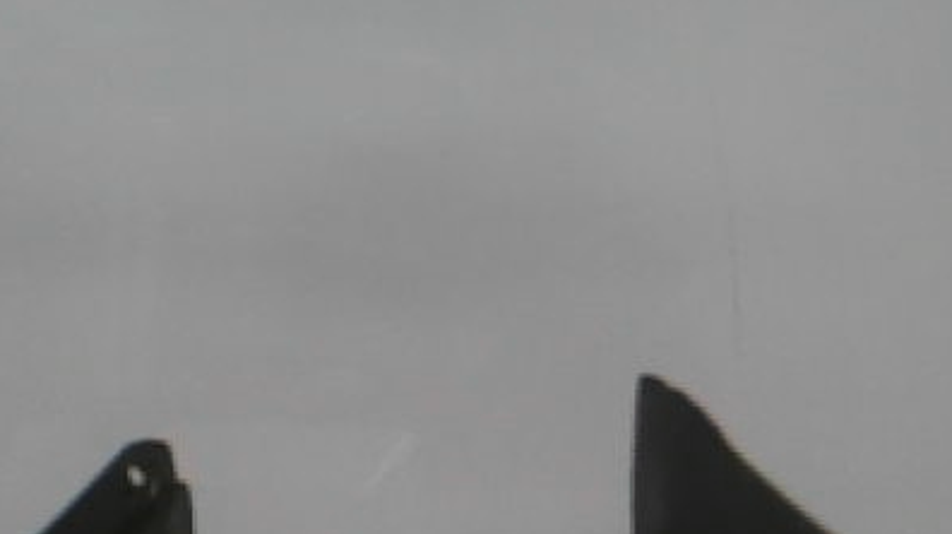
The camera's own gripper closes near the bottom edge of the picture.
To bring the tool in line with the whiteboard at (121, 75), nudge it left.
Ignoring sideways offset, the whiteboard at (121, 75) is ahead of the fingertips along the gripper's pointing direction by 26.2 centimetres.
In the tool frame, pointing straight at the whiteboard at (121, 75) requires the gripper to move down.
